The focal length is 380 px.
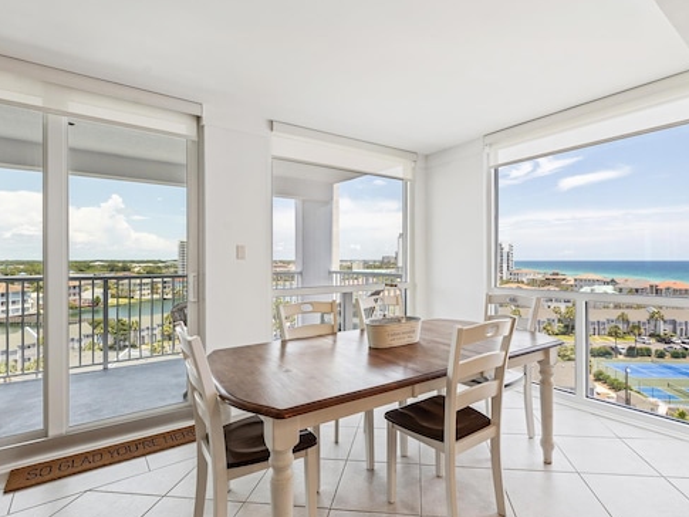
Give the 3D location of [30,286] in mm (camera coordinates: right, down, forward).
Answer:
(-2057, 183, 2674)

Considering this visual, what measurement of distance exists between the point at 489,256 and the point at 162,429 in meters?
3.20

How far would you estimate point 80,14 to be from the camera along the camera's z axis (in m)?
2.00

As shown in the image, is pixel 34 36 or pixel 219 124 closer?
pixel 34 36

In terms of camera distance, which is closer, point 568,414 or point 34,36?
point 34,36

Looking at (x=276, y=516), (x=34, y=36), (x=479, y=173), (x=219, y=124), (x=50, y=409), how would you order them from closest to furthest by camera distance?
(x=276, y=516) → (x=34, y=36) → (x=50, y=409) → (x=219, y=124) → (x=479, y=173)

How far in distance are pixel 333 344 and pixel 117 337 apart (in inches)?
80.1

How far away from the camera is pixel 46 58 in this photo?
243cm

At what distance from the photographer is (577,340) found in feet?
10.0

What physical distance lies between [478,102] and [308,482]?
9.28 feet

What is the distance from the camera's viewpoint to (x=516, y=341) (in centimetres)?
220

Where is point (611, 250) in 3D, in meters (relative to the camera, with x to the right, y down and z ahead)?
(2.20, -0.06, 2.93)

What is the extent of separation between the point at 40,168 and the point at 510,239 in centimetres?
380

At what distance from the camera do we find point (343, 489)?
81.0 inches

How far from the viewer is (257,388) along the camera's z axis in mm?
1473

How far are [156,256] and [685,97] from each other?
3950 mm

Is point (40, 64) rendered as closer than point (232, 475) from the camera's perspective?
No

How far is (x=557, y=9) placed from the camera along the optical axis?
5.82 feet

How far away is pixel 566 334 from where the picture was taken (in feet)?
10.4

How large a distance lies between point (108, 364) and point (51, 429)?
0.62m

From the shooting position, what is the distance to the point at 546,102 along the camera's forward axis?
287 centimetres

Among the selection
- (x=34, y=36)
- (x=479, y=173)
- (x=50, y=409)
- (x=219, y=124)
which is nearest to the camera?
(x=34, y=36)

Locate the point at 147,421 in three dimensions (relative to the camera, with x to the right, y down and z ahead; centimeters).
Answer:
(-143, 119, 288)
